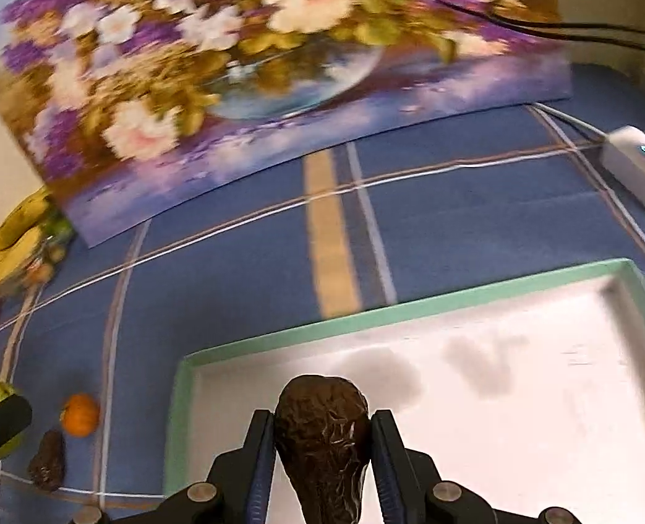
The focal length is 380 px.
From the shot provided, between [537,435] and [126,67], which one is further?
[126,67]

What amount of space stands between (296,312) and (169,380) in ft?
0.360

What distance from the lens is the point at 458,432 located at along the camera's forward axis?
176 mm

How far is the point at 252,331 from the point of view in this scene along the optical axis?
25.3 cm

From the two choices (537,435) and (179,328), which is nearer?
(537,435)

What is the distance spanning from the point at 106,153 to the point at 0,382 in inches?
11.19

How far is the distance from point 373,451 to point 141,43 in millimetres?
371

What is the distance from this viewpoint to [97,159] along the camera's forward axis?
35.1 centimetres

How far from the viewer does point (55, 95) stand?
299 millimetres

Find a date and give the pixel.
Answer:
[323, 455]

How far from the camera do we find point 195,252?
0.329m

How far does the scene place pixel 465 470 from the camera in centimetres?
16.2

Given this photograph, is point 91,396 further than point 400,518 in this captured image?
Yes

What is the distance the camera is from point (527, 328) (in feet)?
0.650

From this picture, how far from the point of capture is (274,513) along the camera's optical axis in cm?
17.6

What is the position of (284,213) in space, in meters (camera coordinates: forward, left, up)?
(0.319, 0.032, 0.041)

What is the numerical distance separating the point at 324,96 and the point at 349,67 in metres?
0.037

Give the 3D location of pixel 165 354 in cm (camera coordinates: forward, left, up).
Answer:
(27.0, 12.2, -6.9)
